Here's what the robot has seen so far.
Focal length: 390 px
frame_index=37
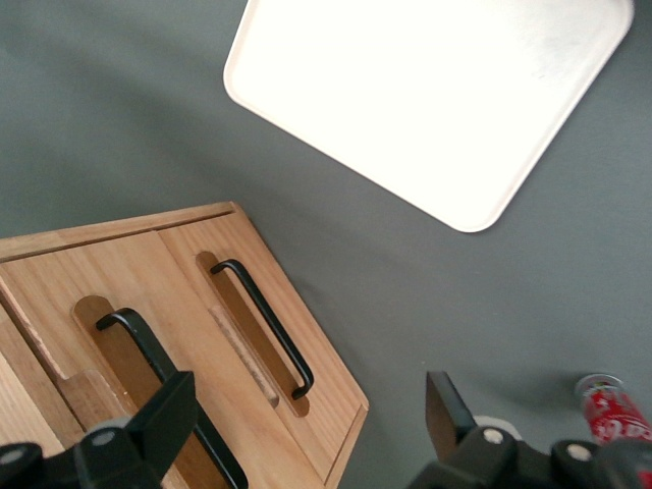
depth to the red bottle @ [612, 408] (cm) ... 39.4
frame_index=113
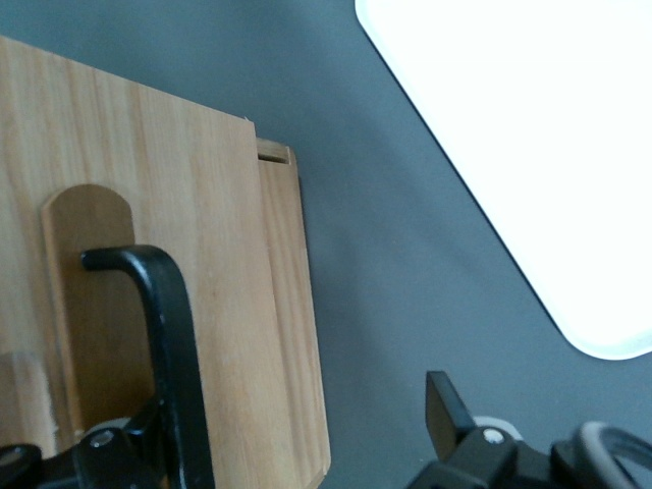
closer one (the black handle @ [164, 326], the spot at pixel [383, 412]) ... black handle @ [164, 326]
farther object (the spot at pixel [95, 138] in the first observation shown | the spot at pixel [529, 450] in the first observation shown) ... spot at pixel [95, 138] in the first observation shown
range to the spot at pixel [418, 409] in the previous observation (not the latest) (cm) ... 53.4
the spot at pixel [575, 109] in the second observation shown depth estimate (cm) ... 29.6
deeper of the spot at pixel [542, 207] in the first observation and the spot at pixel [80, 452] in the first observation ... spot at pixel [542, 207] in the first observation
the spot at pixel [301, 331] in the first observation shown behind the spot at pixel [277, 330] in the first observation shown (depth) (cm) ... 9.3
